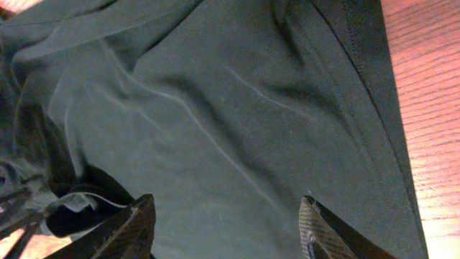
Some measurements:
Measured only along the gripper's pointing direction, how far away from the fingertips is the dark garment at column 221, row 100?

I'd say 121mm.

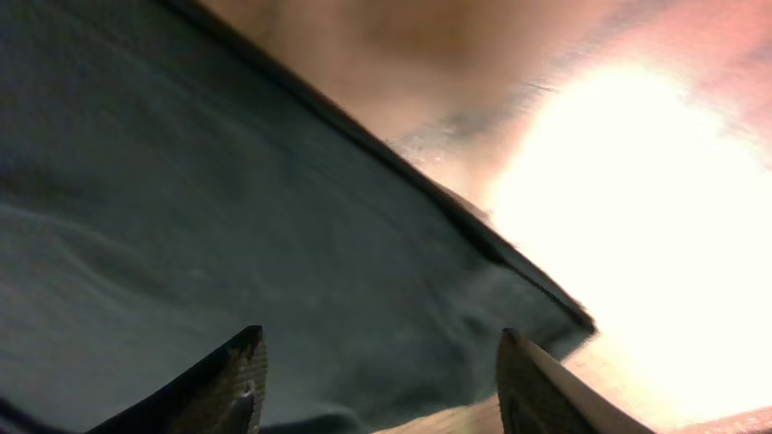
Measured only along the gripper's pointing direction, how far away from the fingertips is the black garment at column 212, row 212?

I'd say 48mm.

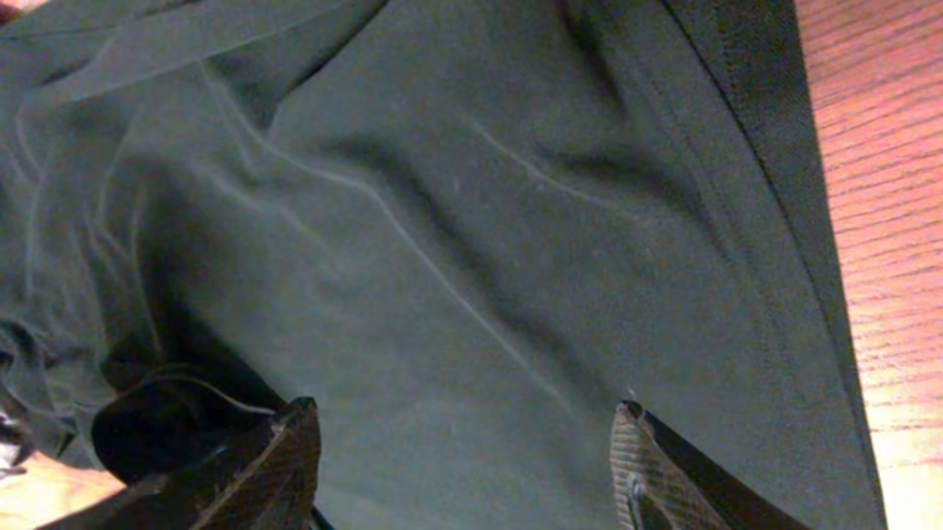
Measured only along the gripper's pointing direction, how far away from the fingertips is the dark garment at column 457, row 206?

I'd say 119mm.

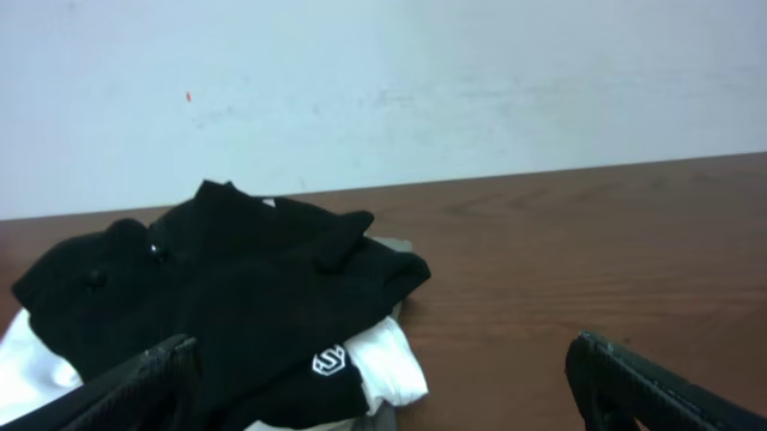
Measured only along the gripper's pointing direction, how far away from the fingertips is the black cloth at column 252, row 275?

I'd say 113mm.

